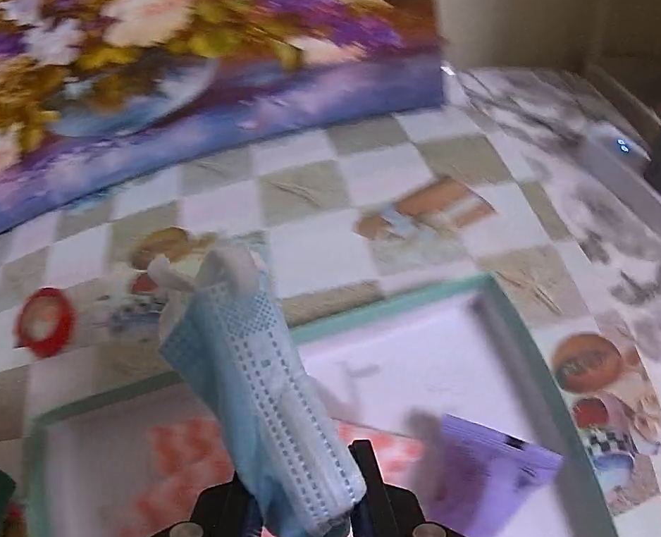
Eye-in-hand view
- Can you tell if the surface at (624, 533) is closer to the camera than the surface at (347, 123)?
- yep
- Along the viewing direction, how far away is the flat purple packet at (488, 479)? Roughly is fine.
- It's roughly 6 inches from the lens.
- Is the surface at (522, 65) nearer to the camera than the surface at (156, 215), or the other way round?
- The surface at (156, 215) is closer to the camera.
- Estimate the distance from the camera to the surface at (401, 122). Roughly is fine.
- Its depth is about 15 inches.
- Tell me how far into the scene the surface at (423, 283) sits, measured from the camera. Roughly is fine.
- It's about 11 inches away.
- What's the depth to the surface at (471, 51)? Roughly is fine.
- Around 17 inches.
